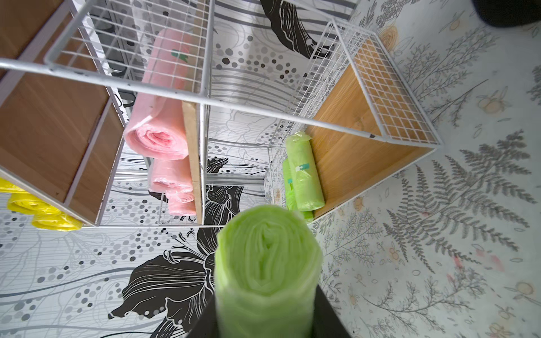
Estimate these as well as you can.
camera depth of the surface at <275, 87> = 49.8 cm
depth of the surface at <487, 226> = 16.9 cm
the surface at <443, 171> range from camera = 20.2 cm
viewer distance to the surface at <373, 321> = 27.2 cm
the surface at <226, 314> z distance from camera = 6.3 cm
